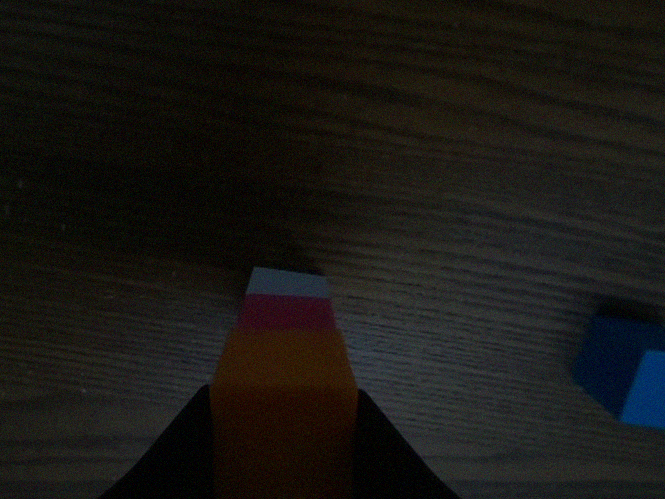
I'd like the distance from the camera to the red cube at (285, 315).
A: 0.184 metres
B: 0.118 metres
B: 0.118 metres
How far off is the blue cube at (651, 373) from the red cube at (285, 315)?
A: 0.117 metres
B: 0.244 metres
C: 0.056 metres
A: 0.117 metres
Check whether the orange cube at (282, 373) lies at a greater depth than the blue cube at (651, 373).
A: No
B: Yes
A: No
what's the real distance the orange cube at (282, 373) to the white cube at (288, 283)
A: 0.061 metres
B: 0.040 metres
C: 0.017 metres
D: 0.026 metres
A: 0.061 metres
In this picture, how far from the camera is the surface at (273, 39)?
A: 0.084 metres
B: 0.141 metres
B: 0.141 metres
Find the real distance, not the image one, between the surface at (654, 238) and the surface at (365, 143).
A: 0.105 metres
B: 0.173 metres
A: 0.105 metres
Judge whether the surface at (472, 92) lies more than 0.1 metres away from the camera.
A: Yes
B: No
A: Yes
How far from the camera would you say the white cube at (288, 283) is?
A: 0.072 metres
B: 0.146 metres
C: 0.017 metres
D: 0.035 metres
B: 0.146 metres
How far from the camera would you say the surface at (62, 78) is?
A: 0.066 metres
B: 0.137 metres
B: 0.137 metres
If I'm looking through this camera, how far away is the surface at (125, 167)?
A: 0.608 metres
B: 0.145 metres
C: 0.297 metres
B: 0.145 metres
